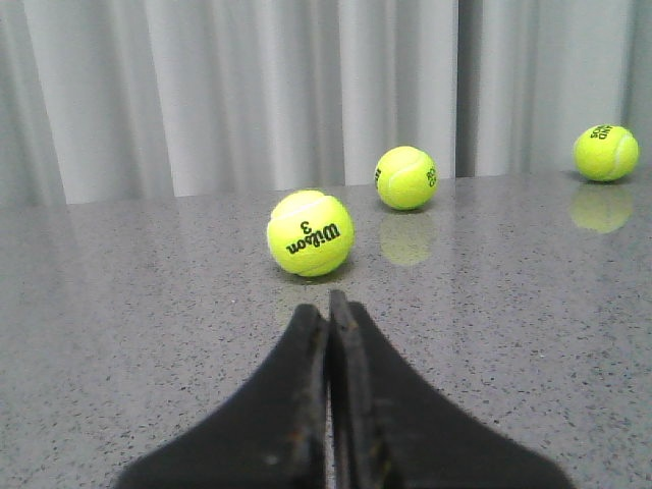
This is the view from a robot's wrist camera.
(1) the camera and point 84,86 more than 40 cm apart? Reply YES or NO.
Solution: YES
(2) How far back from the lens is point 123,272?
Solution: Point 123,272 sits about 43.4 cm away.
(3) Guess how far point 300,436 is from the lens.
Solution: 6.5 cm or so.
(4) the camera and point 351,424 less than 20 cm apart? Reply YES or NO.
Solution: YES
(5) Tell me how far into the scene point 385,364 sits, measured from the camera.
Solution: It's 8.8 cm away.
